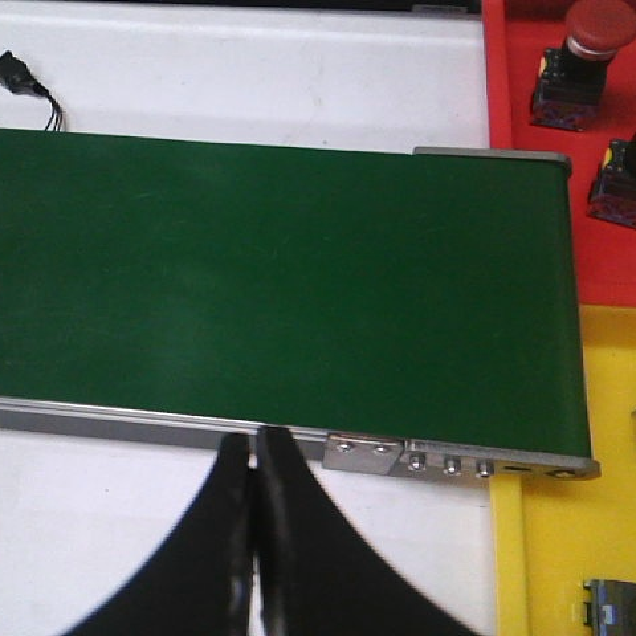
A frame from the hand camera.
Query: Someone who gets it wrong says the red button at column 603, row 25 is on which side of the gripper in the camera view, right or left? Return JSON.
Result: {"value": "left"}
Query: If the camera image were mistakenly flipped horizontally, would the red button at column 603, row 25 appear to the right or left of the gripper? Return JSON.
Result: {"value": "left"}
